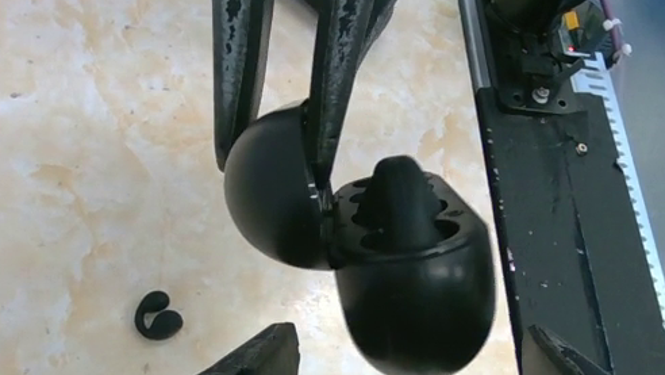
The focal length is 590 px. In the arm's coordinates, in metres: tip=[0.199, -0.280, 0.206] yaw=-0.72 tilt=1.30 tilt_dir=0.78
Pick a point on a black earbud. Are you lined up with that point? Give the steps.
Black earbud: at (166, 321)
Going straight down, the gripper lands at: (405, 342)
Error right in the image: about -0.083 m
Error up in the image: about 0.057 m
Image right, in the arm's axes = (cos(yaw), sin(yaw)) = (cos(-0.72), sin(-0.72)) = (0.752, -0.659)
Image up, in the arm's axes = (-sin(yaw), cos(yaw)) = (0.659, 0.752)
Move = error right * image right + error up * image up = -0.083 * (0.752, -0.659) + 0.057 * (0.659, 0.752) = (-0.025, 0.098) m
New position = tip + move = (0.199, -0.280) + (-0.025, 0.098) = (0.174, -0.182) m
Length of the move = sqrt((-0.025)^2 + 0.098^2) = 0.101 m
Lined up (within 0.02 m)? 0.101 >= 0.02, so no
